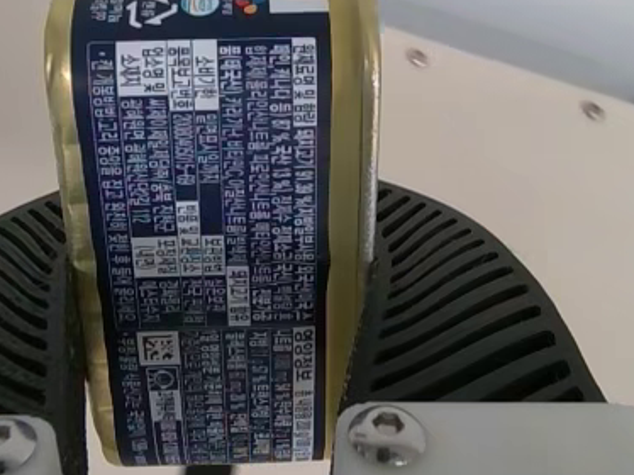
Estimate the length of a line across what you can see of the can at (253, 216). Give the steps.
True span ≈ 4.4 cm
Edge pixels: (67, 229), (373, 209)
Span in the image = sqrt((373 - 67)^2 + (229 - 209)^2) = 307 px
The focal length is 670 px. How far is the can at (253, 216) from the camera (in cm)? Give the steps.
Distance from the camera = focal length * true span / span in the image = 670 * 4.4 / 307 = 9.6 cm
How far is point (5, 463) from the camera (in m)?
0.06
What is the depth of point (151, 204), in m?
0.10
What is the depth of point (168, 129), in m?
0.09
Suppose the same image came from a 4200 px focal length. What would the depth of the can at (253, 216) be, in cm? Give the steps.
Distance from the camera = focal length * true span / span in the image = 4200 * 4.4 / 307 = 60.2 cm
